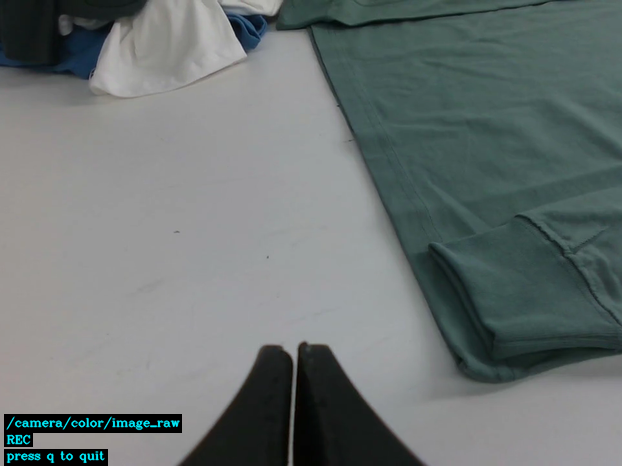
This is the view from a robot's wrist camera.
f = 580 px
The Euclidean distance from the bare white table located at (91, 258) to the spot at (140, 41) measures 10.8 inches.
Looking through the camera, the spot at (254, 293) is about 12.4 inches away.
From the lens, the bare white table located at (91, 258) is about 13.9 inches away.
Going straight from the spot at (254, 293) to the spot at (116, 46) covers 13.3 inches.
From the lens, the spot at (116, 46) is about 21.2 inches away.
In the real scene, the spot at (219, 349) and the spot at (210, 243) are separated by 3.3 inches, point to point.
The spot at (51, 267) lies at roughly 13.8 inches from the camera.
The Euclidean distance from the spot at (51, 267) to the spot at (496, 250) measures 10.2 inches.
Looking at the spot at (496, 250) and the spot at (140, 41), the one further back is the spot at (140, 41).
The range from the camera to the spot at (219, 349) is 11.3 inches.
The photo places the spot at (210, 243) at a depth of 13.8 inches.
